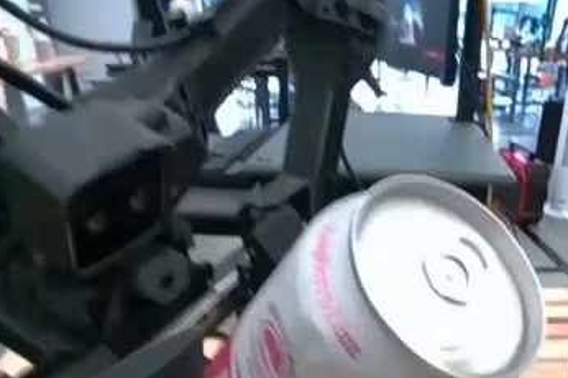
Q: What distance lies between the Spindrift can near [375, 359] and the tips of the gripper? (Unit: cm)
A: 0.6 cm
